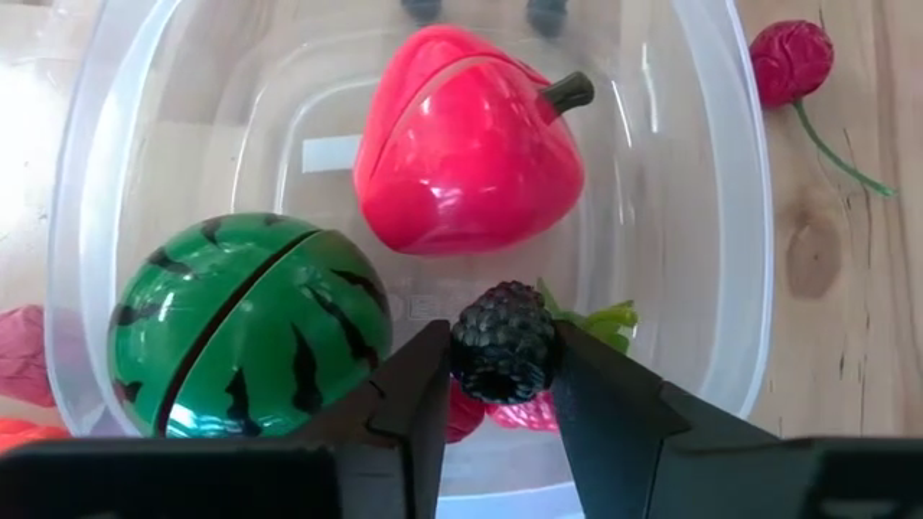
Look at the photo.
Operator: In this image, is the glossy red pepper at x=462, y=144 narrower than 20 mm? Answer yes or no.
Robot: No.
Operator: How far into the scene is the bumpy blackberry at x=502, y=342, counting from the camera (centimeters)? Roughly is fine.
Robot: About 9 cm.
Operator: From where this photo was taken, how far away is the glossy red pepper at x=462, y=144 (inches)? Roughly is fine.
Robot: About 4 in.
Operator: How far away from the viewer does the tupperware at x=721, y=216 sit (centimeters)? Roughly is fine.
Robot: About 15 cm.
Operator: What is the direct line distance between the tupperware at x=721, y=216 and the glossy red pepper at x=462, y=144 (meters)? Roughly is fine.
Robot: About 0.10 m.
